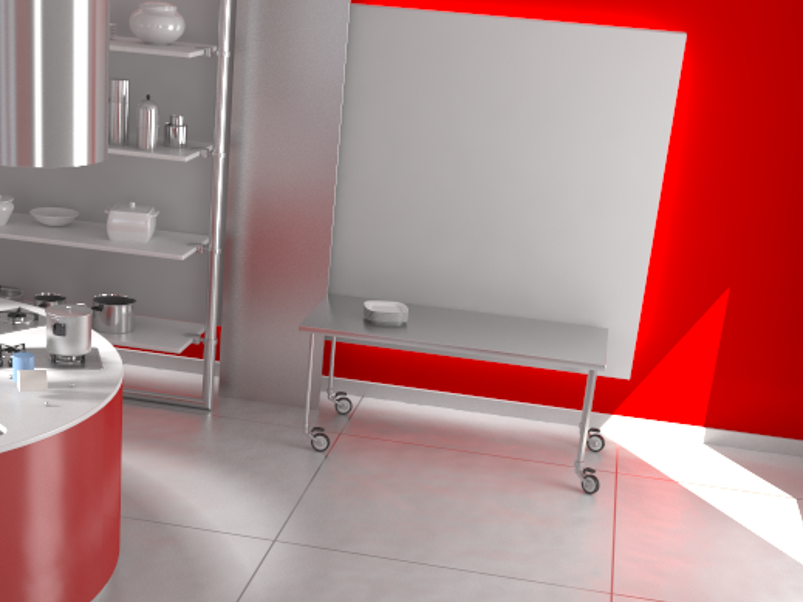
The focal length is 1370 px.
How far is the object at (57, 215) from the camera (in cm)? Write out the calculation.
Edge pixels: (30, 213), (77, 216)
Physical span ~ 26.7 cm
Span in the image = sqrt((77 - 30)**2 + (216 - 213)**2) = 47 px
Depth = focal length * physical span / span in the image = 1370 * 26.7 / 47 = 778.3 cm
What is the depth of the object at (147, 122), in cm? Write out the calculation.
Edge pixels: (147, 94), (146, 151)
Physical span ~ 29.3 cm
Span in the image = sqrt((147 - 146)**2 + (151 - 94)**2) = 57 px
Depth = focal length * physical span / span in the image = 1370 * 29.3 / 57 = 704.2 cm
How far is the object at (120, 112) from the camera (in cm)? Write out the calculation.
Edge pixels: (119, 79), (118, 145)
Physical span ~ 34.7 cm
Span in the image = sqrt((119 - 118)**2 + (145 - 79)**2) = 66 px
Depth = focal length * physical span / span in the image = 1370 * 34.7 / 66 = 720.3 cm
